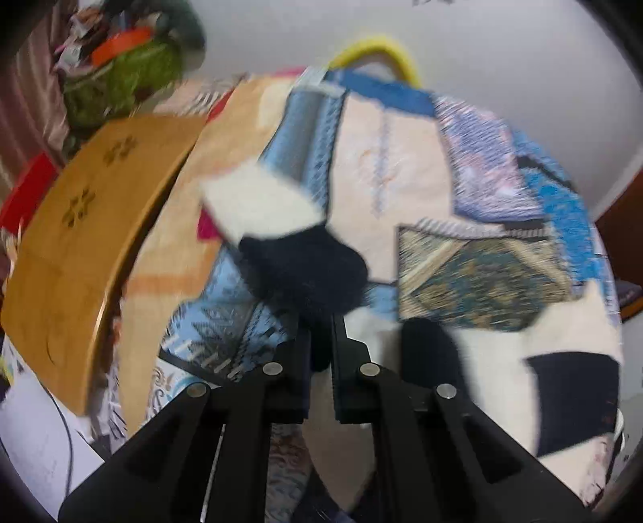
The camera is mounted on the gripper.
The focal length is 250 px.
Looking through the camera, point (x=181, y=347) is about 5.4 inches away.
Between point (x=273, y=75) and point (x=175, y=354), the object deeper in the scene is point (x=273, y=75).
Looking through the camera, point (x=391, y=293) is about 9.5 inches away.
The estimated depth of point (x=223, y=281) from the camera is 7.9 inches.
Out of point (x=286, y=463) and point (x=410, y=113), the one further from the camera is point (x=410, y=113).
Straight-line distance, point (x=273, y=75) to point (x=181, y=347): 17.3 inches.
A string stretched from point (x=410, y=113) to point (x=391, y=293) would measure 12.1 inches.
